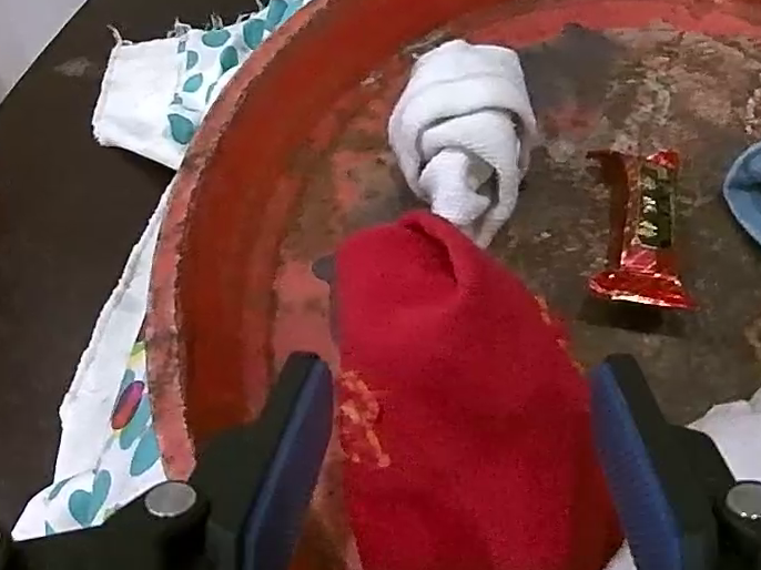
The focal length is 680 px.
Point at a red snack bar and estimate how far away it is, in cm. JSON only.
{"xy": [640, 273], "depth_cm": 18.6}
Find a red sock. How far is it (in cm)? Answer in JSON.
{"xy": [480, 513], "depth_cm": 13.4}
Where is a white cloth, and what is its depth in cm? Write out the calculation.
Position in the image: (462, 133)
Opposite edges: (392, 115), (528, 158)
Size in the image = sqrt((528 - 392)**2 + (158 - 115)**2) = 143 px
Physical size ~ 4.2 cm
Distance = focal length * physical size / size in the image = 680 * 4.2 / 143 = 20.0 cm
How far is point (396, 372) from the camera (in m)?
0.135
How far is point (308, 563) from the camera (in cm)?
14.9
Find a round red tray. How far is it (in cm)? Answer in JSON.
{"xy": [696, 32], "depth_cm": 27.7}
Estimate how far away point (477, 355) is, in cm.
13.3
